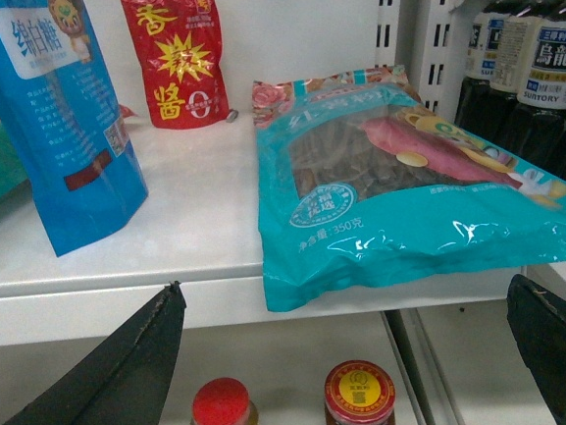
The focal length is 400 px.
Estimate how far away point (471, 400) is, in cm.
46.4
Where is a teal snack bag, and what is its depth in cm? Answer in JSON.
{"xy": [406, 188], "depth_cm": 23.5}
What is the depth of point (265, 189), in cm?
28.3
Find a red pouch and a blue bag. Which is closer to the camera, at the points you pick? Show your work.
Red pouch: pixel (176, 55), depth ≈ 43.7 cm
Blue bag: pixel (59, 106), depth ≈ 22.4 cm
Depths: 22.4 < 43.7
Closer to the camera: blue bag
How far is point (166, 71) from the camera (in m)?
0.440
